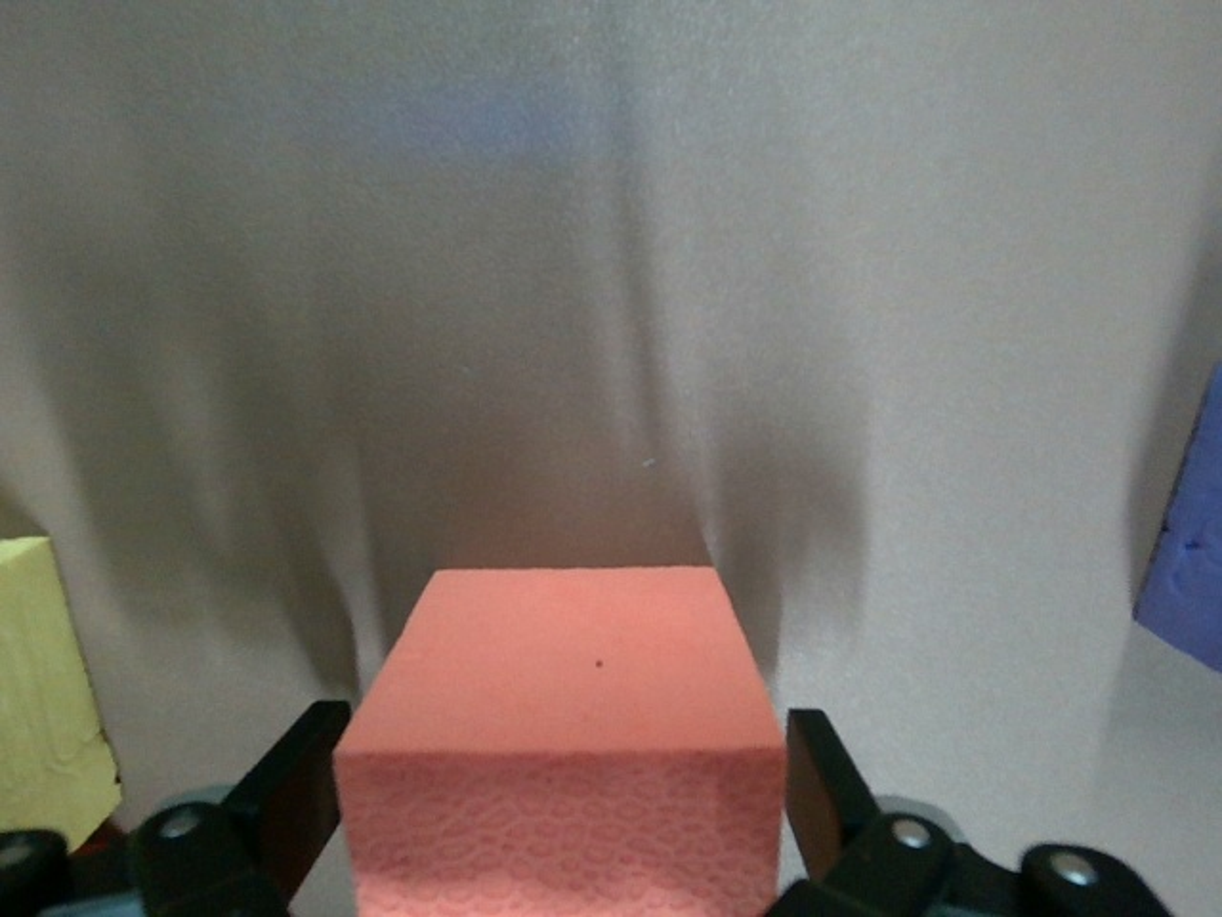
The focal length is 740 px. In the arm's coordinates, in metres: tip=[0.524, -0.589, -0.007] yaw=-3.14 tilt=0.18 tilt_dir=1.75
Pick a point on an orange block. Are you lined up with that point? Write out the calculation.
Orange block: at (562, 746)
Where the gripper would land: (570, 745)
Error right in the image ≈ 0.002 m
Error up in the image ≈ 0.042 m
Image right, in the arm's axes = (cos(yaw), sin(yaw)) = (cos(-3.14), sin(-3.14)) = (-1.000, -0.002)
Image up, in the arm's axes = (-sin(yaw), cos(yaw)) = (0.002, -1.000)
Move = error right · image right + error up · image up = 0.002 · (-1.000, -0.002) + 0.042 · (0.002, -1.000) = (-0.002, -0.042) m
Target = tip + move = (0.524, -0.589) + (-0.002, -0.042) = (0.522, -0.631) m
Length of the move = √((-0.002)² + (-0.042)²) = 0.042 m
Lined up (within 0.02 m)? 0.042 ≥ 0.02, so no
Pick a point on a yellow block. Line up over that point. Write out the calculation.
Yellow block: at (58, 763)
Where the gripper would land: (570, 745)
Error right in the image ≈ -0.102 m
Error up in the image ≈ 0.008 m (measured parallel to the ground, though from here the point appears below the landing spot)
Image right, in the arm's axes = (cos(yaw), sin(yaw)) = (cos(-3.14), sin(-3.14)) = (-1.000, -0.002)
Image up, in the arm's axes = (-sin(yaw), cos(yaw)) = (0.002, -1.000)
Move = error right · image right + error up · image up = -0.102 · (-1.000, -0.002) + 0.008 · (0.002, -1.000) = (0.102, -0.008) m
Target = tip + move = (0.524, -0.589) + (0.102, -0.008) = (0.626, -0.597) m
Length of the move = √(0.102² + (-0.008)²) = 0.102 m
Lined up to begin with (within 0.02 m)? 0.102 ≥ 0.02, so no
